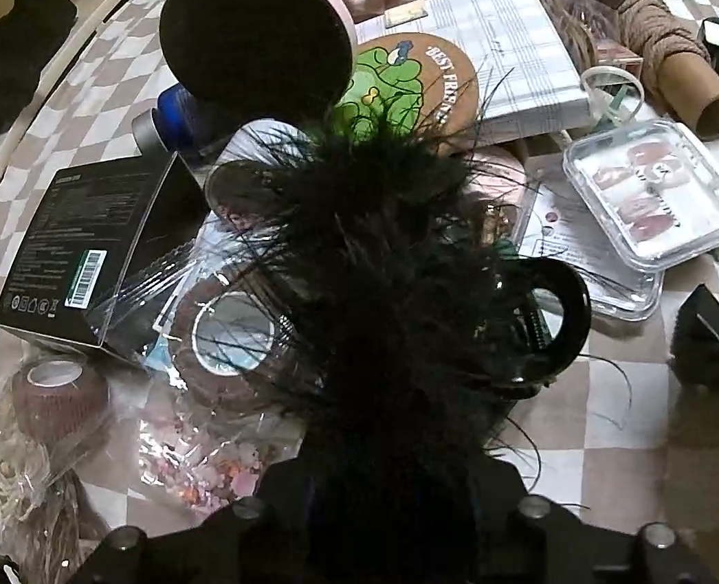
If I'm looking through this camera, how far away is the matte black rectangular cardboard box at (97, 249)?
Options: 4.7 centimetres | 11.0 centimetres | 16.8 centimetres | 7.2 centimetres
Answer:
16.8 centimetres
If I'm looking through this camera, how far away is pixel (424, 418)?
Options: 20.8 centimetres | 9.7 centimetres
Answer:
9.7 centimetres
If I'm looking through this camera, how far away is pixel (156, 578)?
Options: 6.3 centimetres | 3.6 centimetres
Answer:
6.3 centimetres
